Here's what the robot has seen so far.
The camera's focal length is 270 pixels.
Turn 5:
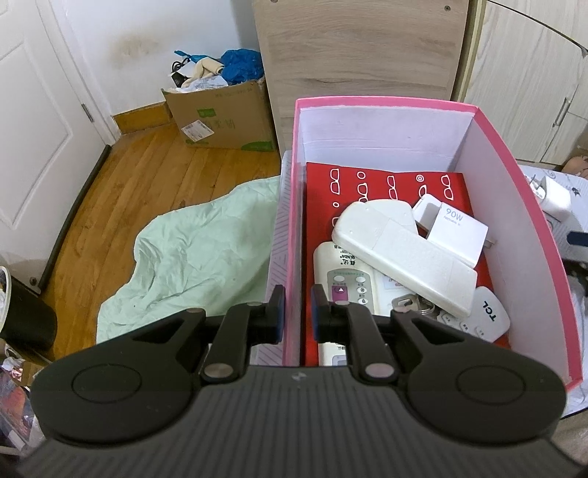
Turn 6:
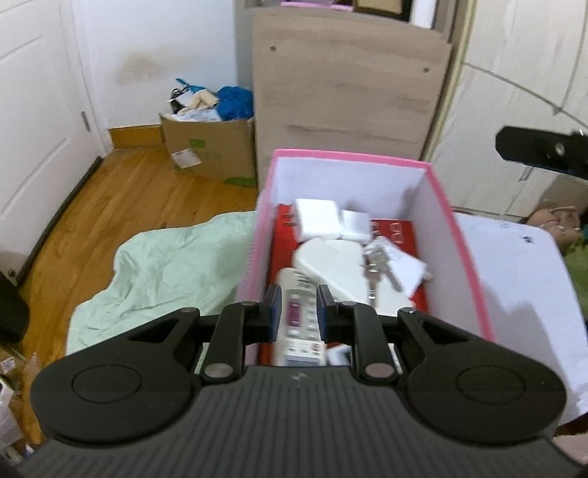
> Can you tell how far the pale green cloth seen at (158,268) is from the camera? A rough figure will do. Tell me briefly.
Looks like 27 inches.
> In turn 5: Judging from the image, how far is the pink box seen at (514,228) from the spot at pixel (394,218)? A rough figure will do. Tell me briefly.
Best guess: 5 inches.
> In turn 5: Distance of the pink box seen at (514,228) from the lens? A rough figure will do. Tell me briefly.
8 inches, roughly.
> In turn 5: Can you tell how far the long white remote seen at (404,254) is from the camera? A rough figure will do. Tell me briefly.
Estimated at 8 inches.
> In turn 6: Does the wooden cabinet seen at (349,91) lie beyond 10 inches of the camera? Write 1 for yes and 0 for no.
1
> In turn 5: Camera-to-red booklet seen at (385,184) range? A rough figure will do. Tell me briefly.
Maybe 12 inches.
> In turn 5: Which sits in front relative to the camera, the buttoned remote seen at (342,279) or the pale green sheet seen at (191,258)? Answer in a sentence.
The buttoned remote is closest.
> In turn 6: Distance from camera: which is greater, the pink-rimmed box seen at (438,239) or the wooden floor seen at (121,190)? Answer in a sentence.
The wooden floor is the farther one.
